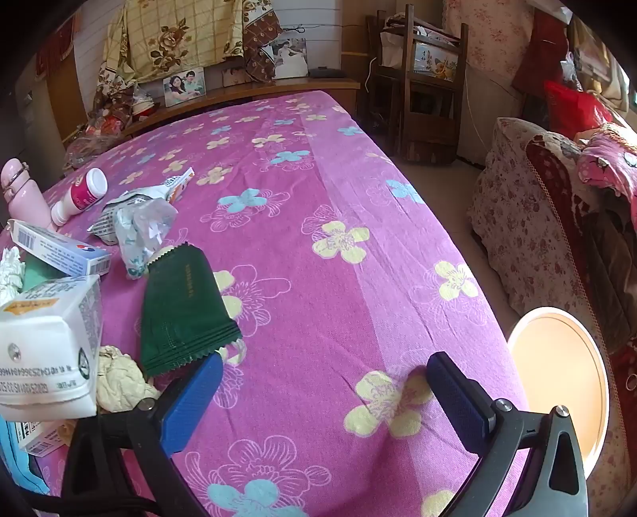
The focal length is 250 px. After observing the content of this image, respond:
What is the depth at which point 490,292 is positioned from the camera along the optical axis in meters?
0.657

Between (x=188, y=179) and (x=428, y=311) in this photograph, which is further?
(x=188, y=179)

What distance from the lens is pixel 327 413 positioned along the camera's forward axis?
0.099 metres

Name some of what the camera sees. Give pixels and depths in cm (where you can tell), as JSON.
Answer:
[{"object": "silver torn wrapper", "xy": [159, 191], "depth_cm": 17.1}, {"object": "crumpled yellowish paper", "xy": [119, 382]}, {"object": "round cream bin", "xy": [557, 382]}, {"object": "white carton", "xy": [47, 346]}, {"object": "flowered sofa", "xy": [529, 223], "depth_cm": 47.9}, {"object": "dark green wrapper", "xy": [183, 314], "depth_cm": 10.7}]

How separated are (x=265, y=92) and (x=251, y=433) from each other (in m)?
1.340

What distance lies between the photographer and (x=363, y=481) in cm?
7.9

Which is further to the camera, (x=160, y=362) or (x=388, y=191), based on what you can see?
(x=388, y=191)

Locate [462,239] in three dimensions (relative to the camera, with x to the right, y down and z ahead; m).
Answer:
(0.519, -0.154, 0.794)

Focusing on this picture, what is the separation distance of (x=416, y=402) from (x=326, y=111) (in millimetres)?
452

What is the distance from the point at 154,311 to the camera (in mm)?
110

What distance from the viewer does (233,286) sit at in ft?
0.461

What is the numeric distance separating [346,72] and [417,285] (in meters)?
1.596

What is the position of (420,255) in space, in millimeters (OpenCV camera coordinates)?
(66, -17, 156)

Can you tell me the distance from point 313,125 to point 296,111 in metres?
0.101

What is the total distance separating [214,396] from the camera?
10.1cm

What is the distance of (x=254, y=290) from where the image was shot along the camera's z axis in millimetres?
139

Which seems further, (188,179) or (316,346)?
(188,179)

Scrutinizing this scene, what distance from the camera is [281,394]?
4.09 inches
